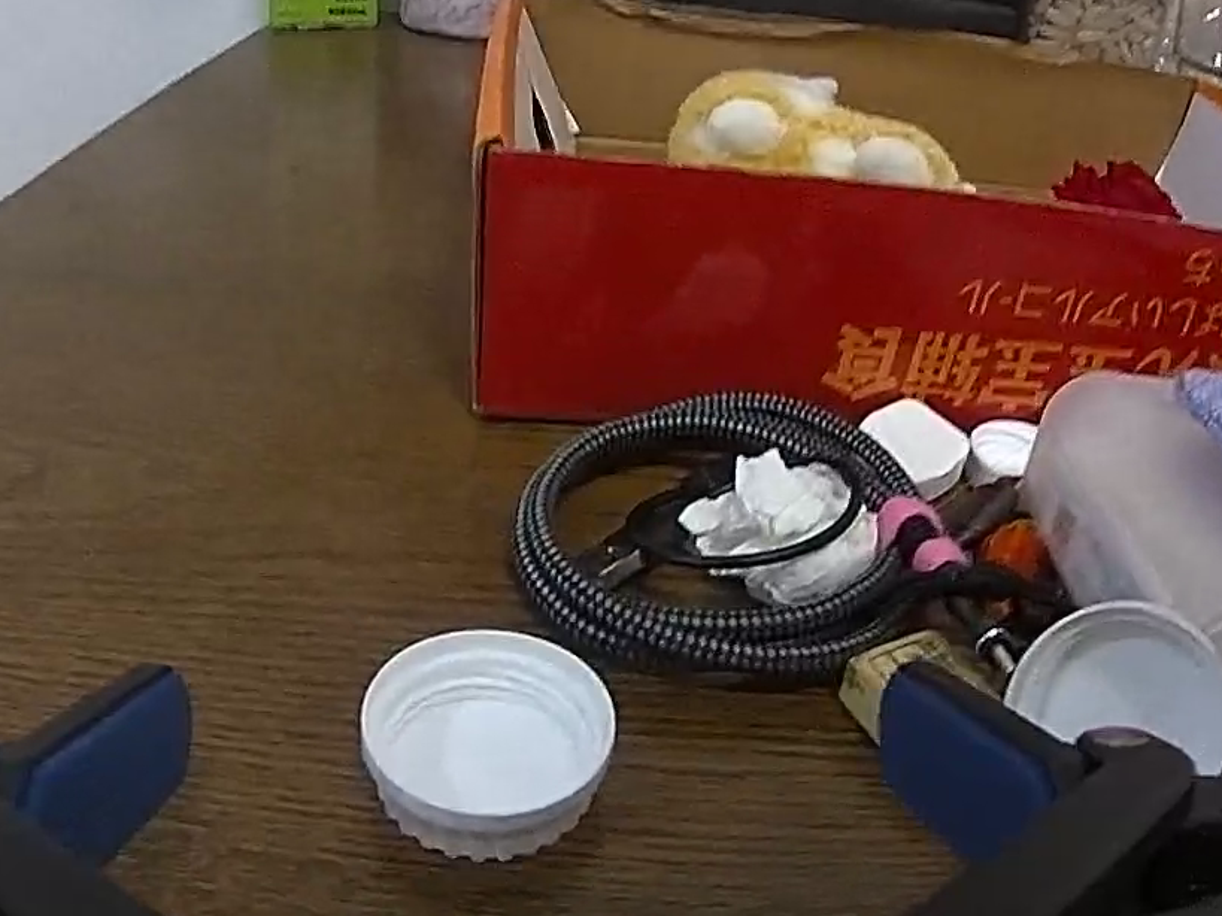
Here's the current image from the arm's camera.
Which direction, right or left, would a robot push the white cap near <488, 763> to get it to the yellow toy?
Right.
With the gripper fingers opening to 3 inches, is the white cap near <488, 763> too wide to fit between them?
Nope.
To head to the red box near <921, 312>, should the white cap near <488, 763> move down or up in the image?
Up.
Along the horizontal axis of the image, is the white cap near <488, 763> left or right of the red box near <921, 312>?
Left.
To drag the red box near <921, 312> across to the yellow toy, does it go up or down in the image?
Up.
